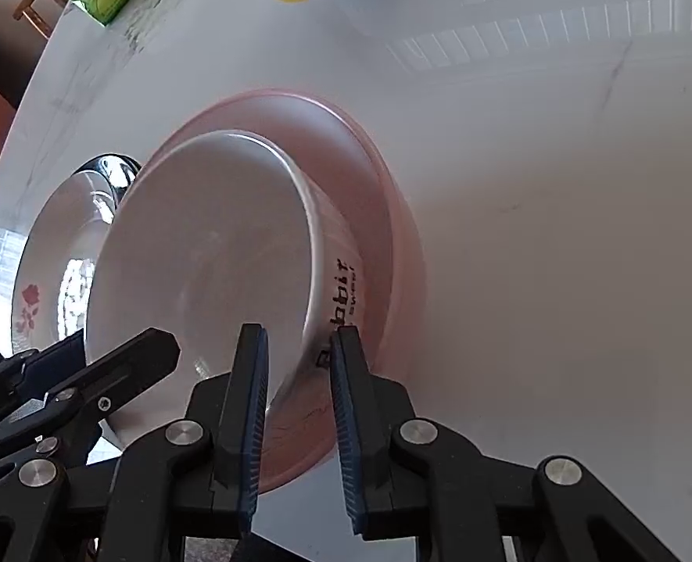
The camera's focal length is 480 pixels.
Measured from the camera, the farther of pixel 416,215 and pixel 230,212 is pixel 416,215.
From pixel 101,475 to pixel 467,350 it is 151 millimeters.
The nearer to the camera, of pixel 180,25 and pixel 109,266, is pixel 109,266.
